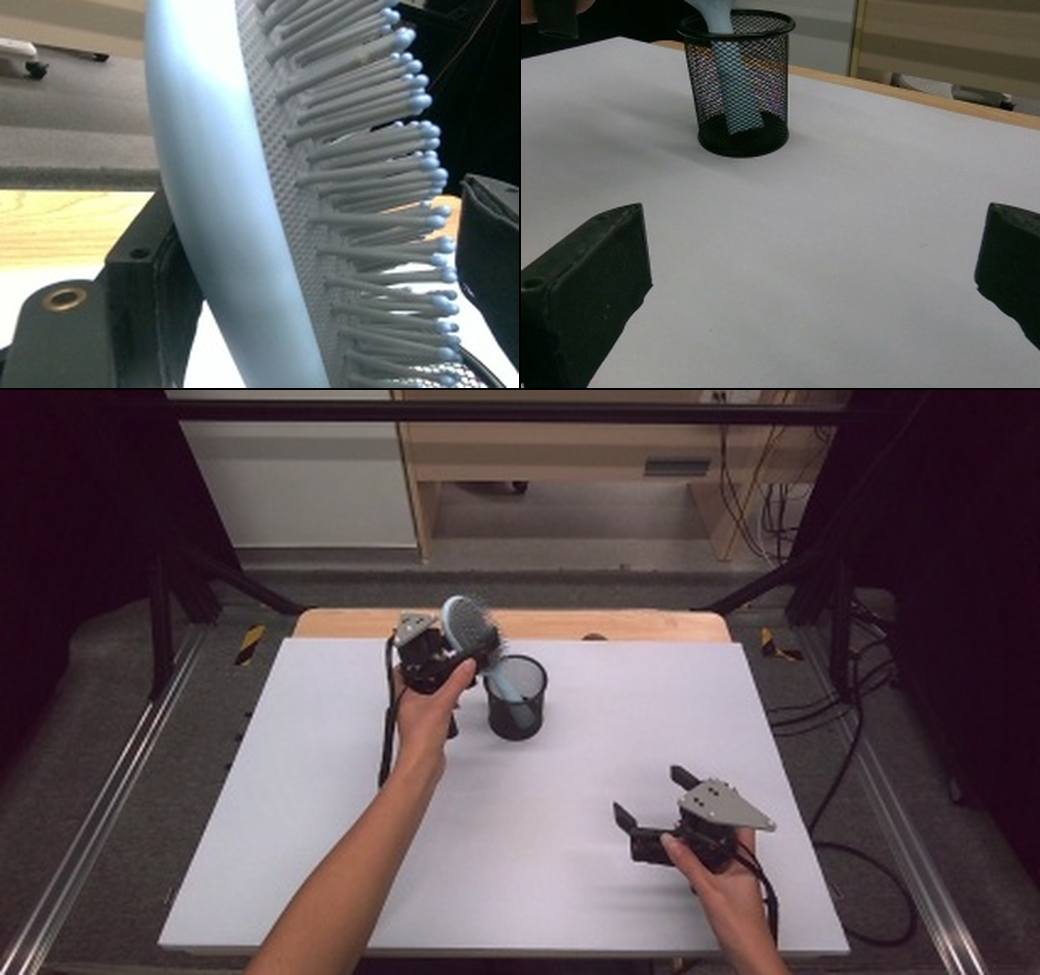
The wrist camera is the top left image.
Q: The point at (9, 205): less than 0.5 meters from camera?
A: Yes
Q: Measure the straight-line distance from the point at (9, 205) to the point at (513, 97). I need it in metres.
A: 1.39
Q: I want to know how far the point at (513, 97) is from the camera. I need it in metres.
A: 1.32
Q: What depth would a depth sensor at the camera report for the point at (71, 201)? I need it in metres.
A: 0.34
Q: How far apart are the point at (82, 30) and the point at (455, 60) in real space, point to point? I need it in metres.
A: 0.99
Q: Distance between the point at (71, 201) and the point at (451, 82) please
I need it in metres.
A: 1.19
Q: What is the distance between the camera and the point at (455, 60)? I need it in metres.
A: 1.23
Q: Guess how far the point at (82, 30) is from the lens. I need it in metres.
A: 1.21
